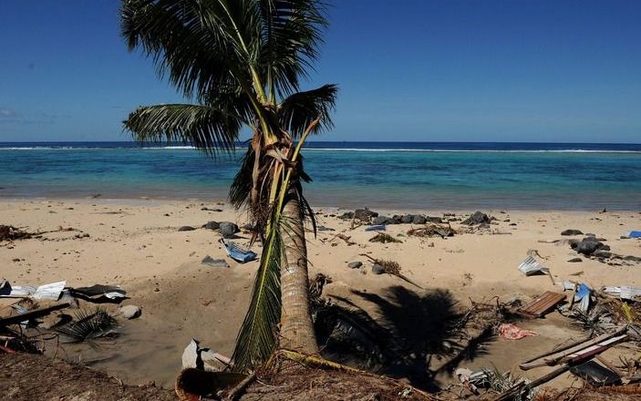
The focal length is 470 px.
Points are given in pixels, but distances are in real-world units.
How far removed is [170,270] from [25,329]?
2753mm

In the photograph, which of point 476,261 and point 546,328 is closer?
point 546,328

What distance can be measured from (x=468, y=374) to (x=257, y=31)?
534 centimetres

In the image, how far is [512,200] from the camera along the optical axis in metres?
21.7

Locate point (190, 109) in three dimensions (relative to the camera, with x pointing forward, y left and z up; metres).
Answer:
(6.08, 1.67, 1.16)

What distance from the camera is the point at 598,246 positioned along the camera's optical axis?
1078cm

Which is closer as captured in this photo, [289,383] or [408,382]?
[289,383]

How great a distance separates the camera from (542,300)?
8.24m

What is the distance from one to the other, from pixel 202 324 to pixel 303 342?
11.8 ft

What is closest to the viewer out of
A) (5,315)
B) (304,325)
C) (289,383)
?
(289,383)

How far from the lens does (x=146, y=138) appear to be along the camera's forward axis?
6355 millimetres

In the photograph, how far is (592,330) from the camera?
23.8 ft

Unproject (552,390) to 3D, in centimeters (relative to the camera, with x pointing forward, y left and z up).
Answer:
(480, -234, -192)

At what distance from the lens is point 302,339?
4.51 metres

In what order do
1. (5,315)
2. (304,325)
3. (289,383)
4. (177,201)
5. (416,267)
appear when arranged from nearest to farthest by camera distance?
(289,383) < (304,325) < (5,315) < (416,267) < (177,201)

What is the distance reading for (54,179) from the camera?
2952 cm

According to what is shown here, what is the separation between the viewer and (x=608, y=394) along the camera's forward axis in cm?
414

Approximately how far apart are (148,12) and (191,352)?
4264 mm

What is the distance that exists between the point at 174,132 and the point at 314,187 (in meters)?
20.5

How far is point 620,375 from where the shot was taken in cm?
541

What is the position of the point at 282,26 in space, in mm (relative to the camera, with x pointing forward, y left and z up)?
(6883, 556, 2522)

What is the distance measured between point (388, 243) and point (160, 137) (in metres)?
6.67
